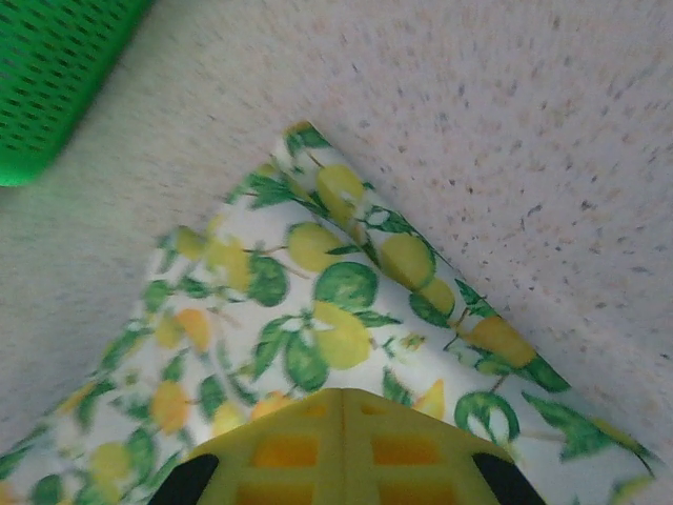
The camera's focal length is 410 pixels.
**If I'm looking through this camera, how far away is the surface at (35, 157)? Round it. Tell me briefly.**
Looking through the camera, the surface at (35, 157) is about 25 cm away.

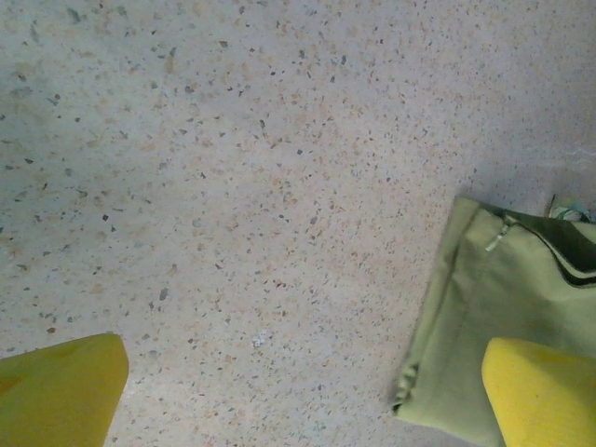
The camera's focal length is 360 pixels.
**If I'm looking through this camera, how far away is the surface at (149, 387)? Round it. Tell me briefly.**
Looking through the camera, the surface at (149, 387) is about 16 cm away.

